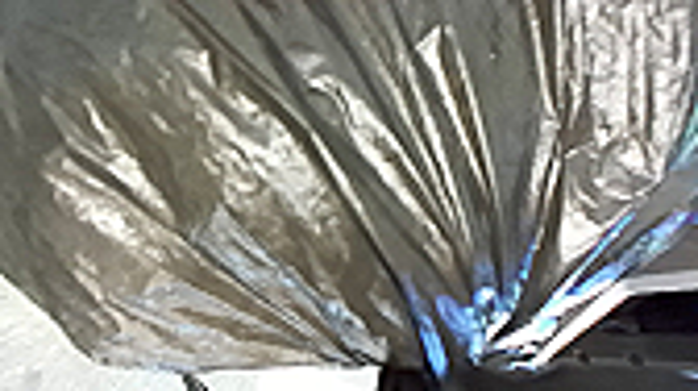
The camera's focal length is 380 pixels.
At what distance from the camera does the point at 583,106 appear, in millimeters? 128 millimeters
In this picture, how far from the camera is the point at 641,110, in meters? 0.129 meters
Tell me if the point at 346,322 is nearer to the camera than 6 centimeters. no
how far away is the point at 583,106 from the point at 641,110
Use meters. 0.021 meters
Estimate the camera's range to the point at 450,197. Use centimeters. 12.3 centimeters
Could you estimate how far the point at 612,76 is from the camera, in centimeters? 12.6 centimeters
